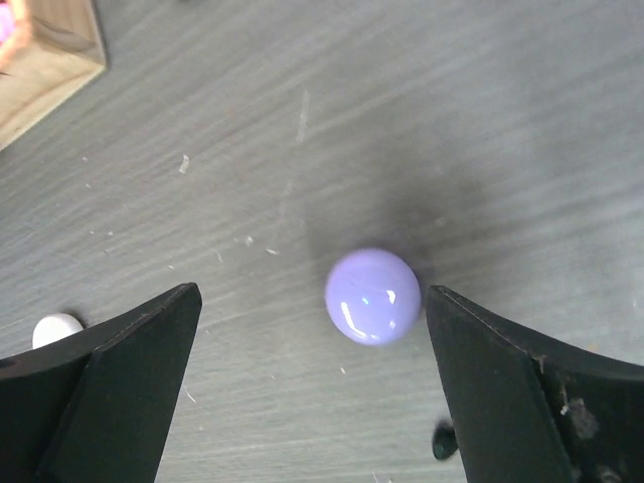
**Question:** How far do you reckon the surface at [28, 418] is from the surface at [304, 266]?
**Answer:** 17.5 cm.

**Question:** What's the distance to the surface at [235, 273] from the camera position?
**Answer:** 25.4 cm.

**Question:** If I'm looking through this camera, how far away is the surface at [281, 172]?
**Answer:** 23.6 cm.

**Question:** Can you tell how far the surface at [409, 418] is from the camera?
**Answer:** 21.2 cm.

